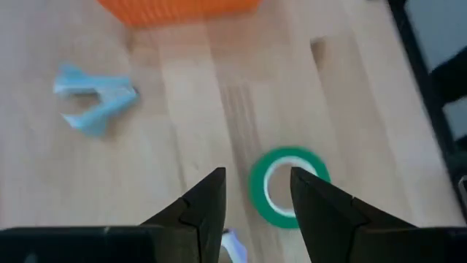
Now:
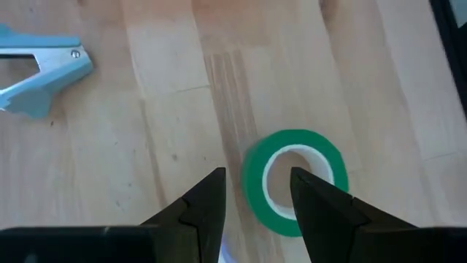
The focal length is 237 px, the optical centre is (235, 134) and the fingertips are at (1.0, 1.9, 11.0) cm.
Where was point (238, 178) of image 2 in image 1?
[245, 185]
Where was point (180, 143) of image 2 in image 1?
[200, 155]
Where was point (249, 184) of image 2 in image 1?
[254, 187]
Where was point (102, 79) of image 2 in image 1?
[144, 107]
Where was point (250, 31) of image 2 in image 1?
[256, 69]
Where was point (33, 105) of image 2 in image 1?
[95, 127]
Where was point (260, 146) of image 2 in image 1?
[263, 158]
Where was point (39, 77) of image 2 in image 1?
[100, 107]
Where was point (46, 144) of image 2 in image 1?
[102, 156]
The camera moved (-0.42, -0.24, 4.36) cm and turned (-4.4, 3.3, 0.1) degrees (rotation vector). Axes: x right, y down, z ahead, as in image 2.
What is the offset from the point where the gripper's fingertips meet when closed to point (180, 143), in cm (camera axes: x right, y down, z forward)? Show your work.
Same point in image 1: (200, 155)
Lens distortion: small
With the camera's turn undone = (200, 155) rotated by (4.4, -3.3, -0.1) degrees = (186, 137)
Parallax in x = 186 - 180 = 6 px, too small to triangulate
Depth: about 15.2 cm
Right of the camera = (x - centre x) * depth / focal length = (180 - 235) * 15.2 / 237 = -3.5 cm
Down from the camera = (y - centre y) * depth / focal length = (143 - 134) * 15.2 / 237 = 0.6 cm
Offset = (right, down, depth) - fingertips = (-3.5, 0.6, 15.2) - (1.0, 1.9, 11.0) = (-4.5, -1.3, 4.2) cm
If I closed now, would that point be between the fingertips? no
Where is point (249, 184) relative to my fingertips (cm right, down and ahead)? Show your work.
Same point in image 1: (254, 187)
Lens distortion: small
With the camera's turn undone = (254, 187) rotated by (4.4, -3.3, -0.1) degrees = (240, 168)
Parallax in y = 168 - 184 = -16 px
Pixels from centre = 168 - 134 = 34 px
Depth = (focal length * move down - pixels from centre * move ahead) / parallax = (237 * (-0.24) - 34 * 4.36) / (-16) = (-56.88 - 148.24) / (-16) = -205.12 / (-16) = 12.8 cm
Right of the camera = (x - centre x) * depth / focal length = (249 - 235) * 12.8 / 237 = 0.8 cm
Down from the camera = (y - centre y) * depth / focal length = (184 - 134) * 12.8 / 237 = 2.7 cm
Offset = (right, down, depth) - fingertips = (0.8, 2.7, 12.8) - (1.0, 1.9, 11.0) = (-0.2, 0.8, 1.8) cm
If I closed now, would that point be between the fingertips? maybe
